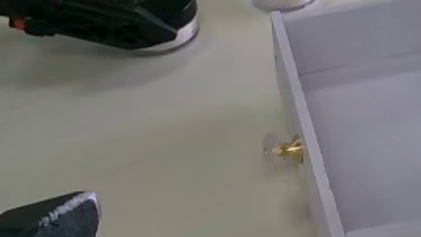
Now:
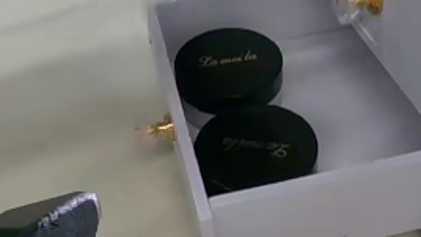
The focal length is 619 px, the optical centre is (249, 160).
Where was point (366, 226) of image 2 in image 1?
out of view
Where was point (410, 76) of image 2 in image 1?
out of view
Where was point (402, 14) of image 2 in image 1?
out of view
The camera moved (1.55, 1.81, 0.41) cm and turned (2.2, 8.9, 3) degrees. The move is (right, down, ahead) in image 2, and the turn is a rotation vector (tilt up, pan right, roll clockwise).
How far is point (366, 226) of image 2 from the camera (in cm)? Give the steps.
Same point in image 1: out of view, so can't triangulate
Depth by eye ≈ 26.3 cm
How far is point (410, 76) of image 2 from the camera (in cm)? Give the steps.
Same point in image 1: out of view, so can't triangulate
Depth by eye ≈ 24.1 cm
